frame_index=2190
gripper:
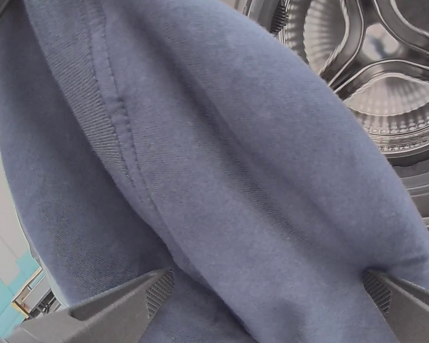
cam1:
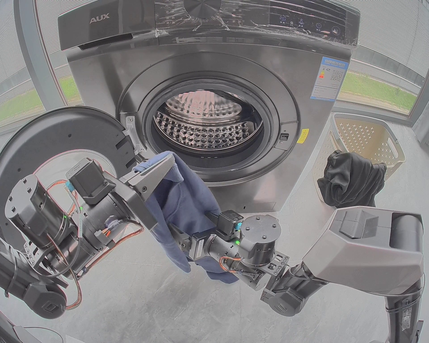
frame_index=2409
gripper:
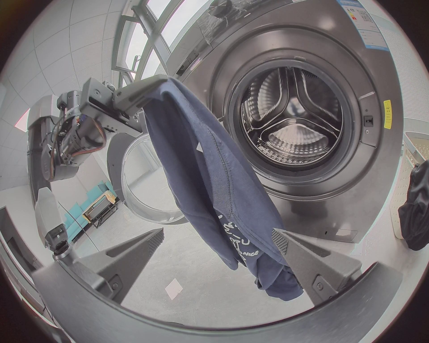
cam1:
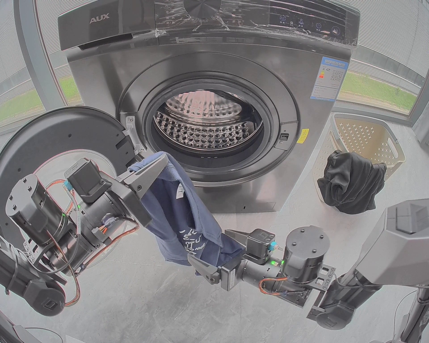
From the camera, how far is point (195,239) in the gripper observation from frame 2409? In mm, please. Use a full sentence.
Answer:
Seen from the camera, point (195,239) in the gripper observation from frame 2409 lies at a depth of 646 millimetres.
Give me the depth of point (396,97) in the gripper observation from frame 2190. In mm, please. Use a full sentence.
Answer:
The distance between the lens and point (396,97) in the gripper observation from frame 2190 is 323 millimetres.
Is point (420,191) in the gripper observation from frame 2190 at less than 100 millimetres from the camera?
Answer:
No.
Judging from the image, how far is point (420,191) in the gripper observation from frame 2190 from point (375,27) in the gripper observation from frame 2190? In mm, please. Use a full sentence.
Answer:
distance from point (420,191) in the gripper observation from frame 2190 to point (375,27) in the gripper observation from frame 2190 is roughly 346 millimetres
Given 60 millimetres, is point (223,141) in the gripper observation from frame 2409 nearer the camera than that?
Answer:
No.
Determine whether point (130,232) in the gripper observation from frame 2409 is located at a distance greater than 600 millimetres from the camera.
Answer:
Yes.
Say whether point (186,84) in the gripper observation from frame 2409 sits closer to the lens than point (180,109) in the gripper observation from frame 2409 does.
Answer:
No.
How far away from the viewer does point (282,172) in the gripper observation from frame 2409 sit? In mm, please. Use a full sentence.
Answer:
The camera sees point (282,172) in the gripper observation from frame 2409 at a depth of 334 millimetres.
